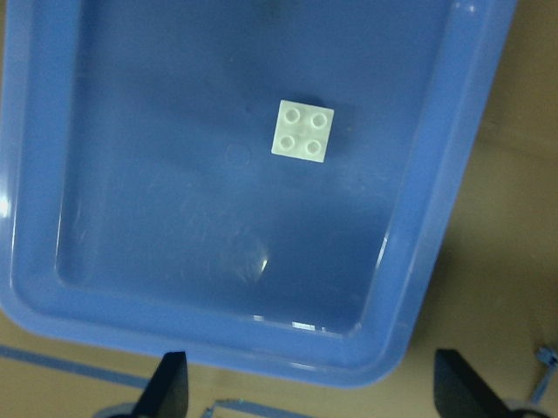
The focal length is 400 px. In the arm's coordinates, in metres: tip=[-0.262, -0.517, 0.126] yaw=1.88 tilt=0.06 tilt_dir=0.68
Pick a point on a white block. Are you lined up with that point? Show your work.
White block: pixel (302, 126)
Spot straight below the gripper: (295, 261)
Gap right in the image ≈ 0.005 m
Gap up in the image ≈ 0.092 m
Image right, in the arm's axes = (cos(yaw), sin(yaw)) = (cos(1.88), sin(1.88)) = (-0.304, 0.953)
Image up, in the arm's axes = (-sin(yaw), cos(yaw)) = (-0.953, -0.304)
Move = gap right × image right + gap up × image up = 0.005 × (-0.304, 0.953) + 0.092 × (-0.953, -0.304) = (-0.089, -0.023) m
Target = tip + move = (-0.262, -0.517) + (-0.089, -0.023) = (-0.351, -0.540) m
Distance to move = √((-0.089)² + (-0.023)²) = 0.092 m
Lined up (within 0.02 m)? 0.092 ≥ 0.02, so no
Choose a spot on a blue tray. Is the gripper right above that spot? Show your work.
Blue tray: pixel (158, 231)
Spot straight below the gripper: (295, 261)
Gap right in the image ≈ -0.094 m
Gap up in the image ≈ 0.025 m
Image right, in the arm's axes = (cos(yaw), sin(yaw)) = (cos(1.88), sin(1.88)) = (-0.304, 0.953)
Image up, in the arm's axes = (-sin(yaw), cos(yaw)) = (-0.953, -0.304)
Move = gap right × image right + gap up × image up = -0.094 × (-0.304, 0.953) + 0.025 × (-0.953, -0.304) = (0.005, -0.097) m
Target = tip + move = (-0.262, -0.517) + (0.005, -0.097) = (-0.257, -0.614) m
Distance to move = √(0.005² + (-0.097)²) = 0.097 m
Lined up (within 0.02 m)? 0.097 ≥ 0.02, so no
